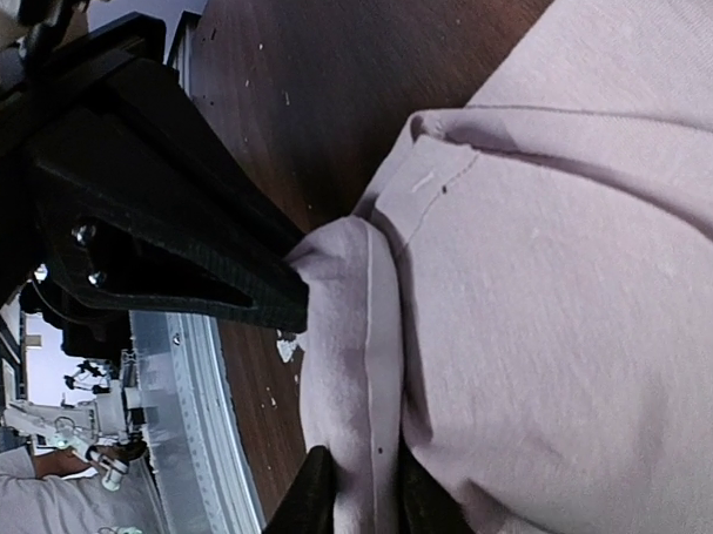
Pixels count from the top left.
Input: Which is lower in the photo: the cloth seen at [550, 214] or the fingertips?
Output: the fingertips
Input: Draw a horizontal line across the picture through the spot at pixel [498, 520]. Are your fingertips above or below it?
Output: above
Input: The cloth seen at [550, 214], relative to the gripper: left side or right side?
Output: right
